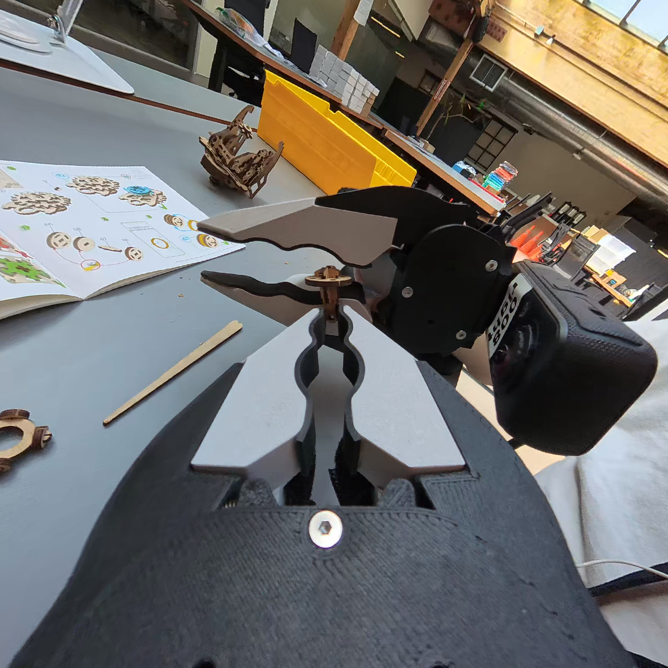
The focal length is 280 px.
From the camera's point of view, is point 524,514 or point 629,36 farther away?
For point 629,36 versus point 524,514, the deeper object is point 629,36.
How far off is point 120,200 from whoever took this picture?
Point 120,200 appears at a camera distance of 0.246 metres.
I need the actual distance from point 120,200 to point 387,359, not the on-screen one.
Point 120,200 and point 387,359 sit about 0.284 metres from each other.
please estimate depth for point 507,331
Point 507,331 has a depth from the camera of 0.118 metres.
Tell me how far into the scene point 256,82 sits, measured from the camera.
The distance from the camera to point 256,82 comes out to 2.269 metres.
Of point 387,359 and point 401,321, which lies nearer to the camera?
Checking point 387,359 against point 401,321, the one with less depth is point 387,359.
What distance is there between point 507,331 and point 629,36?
A straight line from point 507,331 to point 629,36 would be 7.909 metres long.
